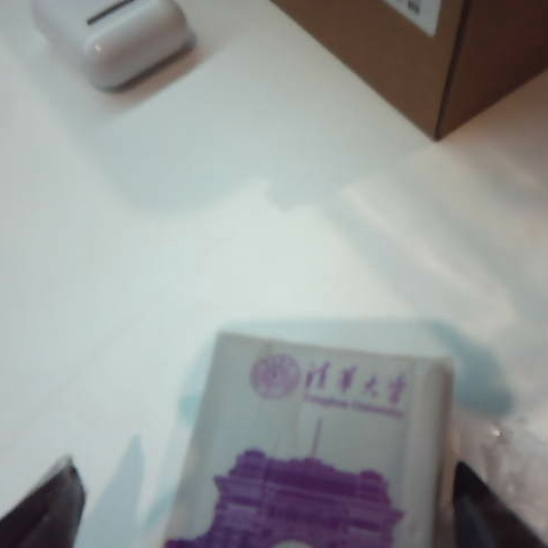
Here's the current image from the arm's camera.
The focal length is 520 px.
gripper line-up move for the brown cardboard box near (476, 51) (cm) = right: 5, then up: 6
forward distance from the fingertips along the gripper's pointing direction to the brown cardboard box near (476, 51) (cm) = 10
